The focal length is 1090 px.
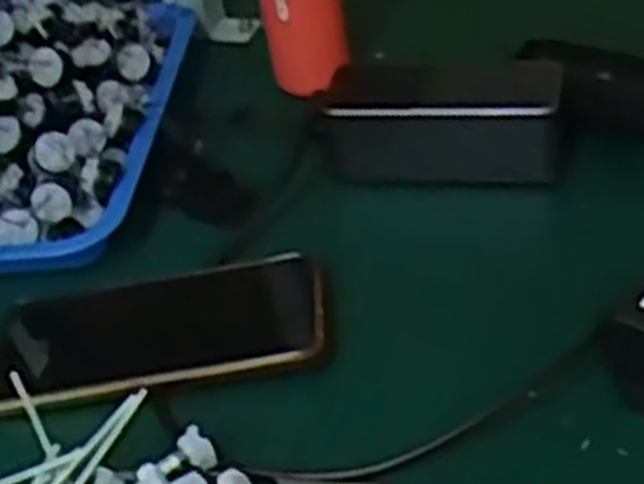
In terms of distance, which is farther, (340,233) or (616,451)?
(340,233)

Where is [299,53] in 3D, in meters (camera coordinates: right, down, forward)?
(-0.014, -0.117, 0.688)

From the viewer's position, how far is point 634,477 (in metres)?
0.440

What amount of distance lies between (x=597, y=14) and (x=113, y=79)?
1.490 feet

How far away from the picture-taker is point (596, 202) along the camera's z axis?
2.003 feet

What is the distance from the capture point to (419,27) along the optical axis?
973mm

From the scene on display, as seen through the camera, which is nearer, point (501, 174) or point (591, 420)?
point (591, 420)

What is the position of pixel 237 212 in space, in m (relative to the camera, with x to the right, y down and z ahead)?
(-0.048, -0.017, 0.629)

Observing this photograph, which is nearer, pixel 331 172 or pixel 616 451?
pixel 616 451

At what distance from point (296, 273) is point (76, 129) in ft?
0.557

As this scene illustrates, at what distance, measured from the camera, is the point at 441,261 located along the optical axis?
2.002ft

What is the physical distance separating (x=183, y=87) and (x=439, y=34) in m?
0.315

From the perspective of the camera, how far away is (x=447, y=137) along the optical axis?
0.601 meters

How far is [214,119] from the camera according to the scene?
0.706 meters

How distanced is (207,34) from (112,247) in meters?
0.251

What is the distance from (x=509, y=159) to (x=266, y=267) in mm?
151

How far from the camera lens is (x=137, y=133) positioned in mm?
655

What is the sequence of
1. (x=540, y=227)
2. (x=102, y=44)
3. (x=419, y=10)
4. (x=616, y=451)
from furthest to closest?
(x=419, y=10) → (x=102, y=44) → (x=540, y=227) → (x=616, y=451)

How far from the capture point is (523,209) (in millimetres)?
611

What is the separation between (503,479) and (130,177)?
0.287 m

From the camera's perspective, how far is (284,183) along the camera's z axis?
0.628 meters

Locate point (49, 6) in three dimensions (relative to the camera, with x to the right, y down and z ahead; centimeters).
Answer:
(-16.7, -14.4, 68.7)

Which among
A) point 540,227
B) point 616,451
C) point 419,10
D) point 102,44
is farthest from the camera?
point 419,10
